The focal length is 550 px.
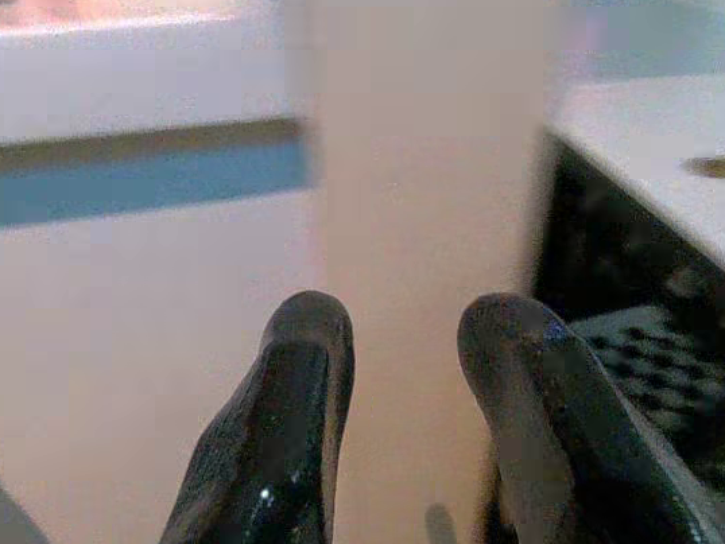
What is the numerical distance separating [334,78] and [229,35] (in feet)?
0.125

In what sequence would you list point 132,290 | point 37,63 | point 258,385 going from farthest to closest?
point 132,290 → point 37,63 → point 258,385

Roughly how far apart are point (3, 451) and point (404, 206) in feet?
0.880

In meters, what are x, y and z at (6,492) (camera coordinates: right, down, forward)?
(-0.217, 0.134, 0.327)

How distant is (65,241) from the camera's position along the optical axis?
0.743 feet

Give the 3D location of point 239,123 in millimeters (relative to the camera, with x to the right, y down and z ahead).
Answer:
(-46, -56, 203)

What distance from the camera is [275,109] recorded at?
19.6 cm

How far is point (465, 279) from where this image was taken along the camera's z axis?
261 mm

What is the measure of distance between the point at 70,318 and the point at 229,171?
111mm

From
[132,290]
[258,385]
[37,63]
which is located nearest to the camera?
[258,385]

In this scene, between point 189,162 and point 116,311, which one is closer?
point 189,162

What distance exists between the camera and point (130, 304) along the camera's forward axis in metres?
0.251

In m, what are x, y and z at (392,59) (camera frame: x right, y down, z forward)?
(0.011, -0.076, 0.193)

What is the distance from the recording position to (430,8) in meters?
0.184

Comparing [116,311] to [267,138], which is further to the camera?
[116,311]

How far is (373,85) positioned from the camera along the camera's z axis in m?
0.198

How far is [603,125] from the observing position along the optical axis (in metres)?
0.320

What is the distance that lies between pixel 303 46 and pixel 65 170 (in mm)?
103

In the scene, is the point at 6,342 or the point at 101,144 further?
the point at 6,342

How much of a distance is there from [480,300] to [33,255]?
20.8 centimetres

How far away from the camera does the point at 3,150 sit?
0.198 m

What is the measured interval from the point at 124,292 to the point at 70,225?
3.9cm

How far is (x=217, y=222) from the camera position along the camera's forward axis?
0.752 feet
